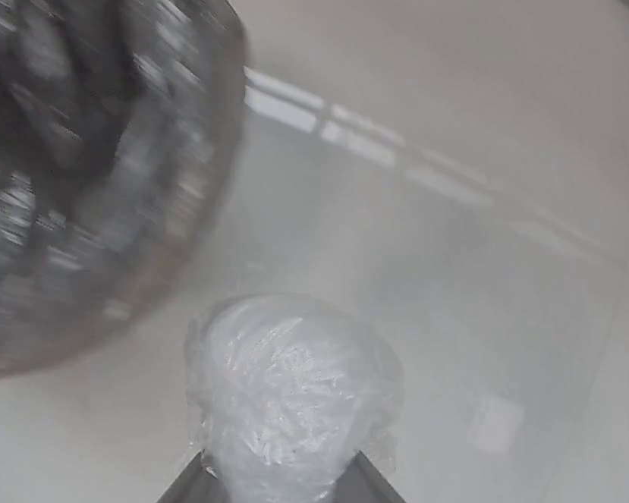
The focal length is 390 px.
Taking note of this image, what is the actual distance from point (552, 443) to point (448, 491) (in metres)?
0.168

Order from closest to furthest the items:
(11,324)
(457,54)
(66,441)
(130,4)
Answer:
1. (11,324)
2. (130,4)
3. (66,441)
4. (457,54)

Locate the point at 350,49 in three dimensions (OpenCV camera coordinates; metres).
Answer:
(0.045, -0.233, 0.426)

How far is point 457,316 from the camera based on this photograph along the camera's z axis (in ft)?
1.478

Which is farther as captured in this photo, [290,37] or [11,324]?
[290,37]

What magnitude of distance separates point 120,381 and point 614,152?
721mm

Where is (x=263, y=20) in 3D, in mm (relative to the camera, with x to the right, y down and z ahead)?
(-54, -265, 408)

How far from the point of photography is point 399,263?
438 millimetres

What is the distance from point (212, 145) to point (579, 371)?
56.8 cm

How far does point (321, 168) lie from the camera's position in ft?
1.384

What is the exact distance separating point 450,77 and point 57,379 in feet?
1.903

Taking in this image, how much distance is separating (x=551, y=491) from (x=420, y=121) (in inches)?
21.63

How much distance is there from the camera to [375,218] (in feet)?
1.420

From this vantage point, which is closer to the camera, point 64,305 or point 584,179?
point 64,305

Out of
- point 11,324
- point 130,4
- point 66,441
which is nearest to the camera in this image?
point 11,324

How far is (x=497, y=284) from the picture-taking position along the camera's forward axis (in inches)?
18.10

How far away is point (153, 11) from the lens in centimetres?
15.1

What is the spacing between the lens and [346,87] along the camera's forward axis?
1.396 ft

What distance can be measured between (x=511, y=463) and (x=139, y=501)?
1.553 feet

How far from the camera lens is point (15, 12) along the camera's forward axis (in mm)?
145

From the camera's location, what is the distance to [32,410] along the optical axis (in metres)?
0.363

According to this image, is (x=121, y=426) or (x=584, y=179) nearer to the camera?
(x=121, y=426)

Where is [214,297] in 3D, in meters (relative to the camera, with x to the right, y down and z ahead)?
(-0.105, 0.048, 0.404)
